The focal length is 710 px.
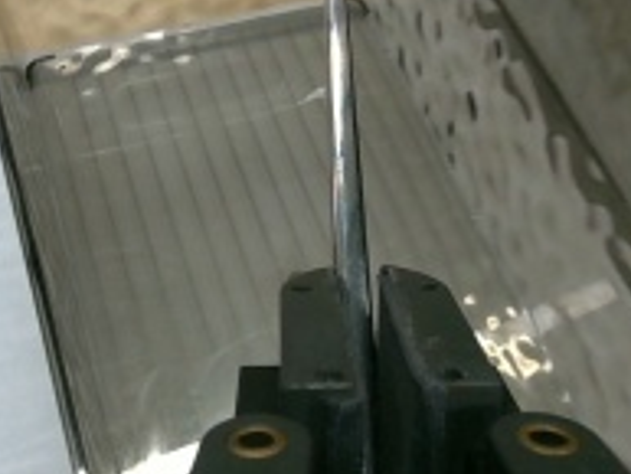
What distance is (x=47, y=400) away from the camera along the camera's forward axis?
0.742ft

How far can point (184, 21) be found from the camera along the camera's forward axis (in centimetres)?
30.5

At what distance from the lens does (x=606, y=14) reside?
0.25m

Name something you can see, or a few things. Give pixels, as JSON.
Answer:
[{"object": "rod", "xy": [338, 83]}]

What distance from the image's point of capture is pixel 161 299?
244mm

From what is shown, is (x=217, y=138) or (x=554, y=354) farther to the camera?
(x=217, y=138)

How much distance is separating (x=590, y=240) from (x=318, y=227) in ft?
0.32

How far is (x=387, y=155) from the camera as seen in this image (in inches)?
11.10

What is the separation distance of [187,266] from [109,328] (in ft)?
0.11

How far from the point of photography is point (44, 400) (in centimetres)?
22.6

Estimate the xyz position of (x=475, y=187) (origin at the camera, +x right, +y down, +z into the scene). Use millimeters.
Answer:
(59, -18, 265)

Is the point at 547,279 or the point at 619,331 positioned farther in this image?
the point at 547,279

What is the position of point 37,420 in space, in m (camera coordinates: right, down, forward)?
(-0.089, 0.059, 0.223)

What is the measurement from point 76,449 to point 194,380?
0.09m

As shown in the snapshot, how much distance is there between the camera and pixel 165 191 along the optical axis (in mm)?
266

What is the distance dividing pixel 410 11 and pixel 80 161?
13.9 centimetres

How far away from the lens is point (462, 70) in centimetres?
25.3

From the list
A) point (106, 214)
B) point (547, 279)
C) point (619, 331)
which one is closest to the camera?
point (619, 331)
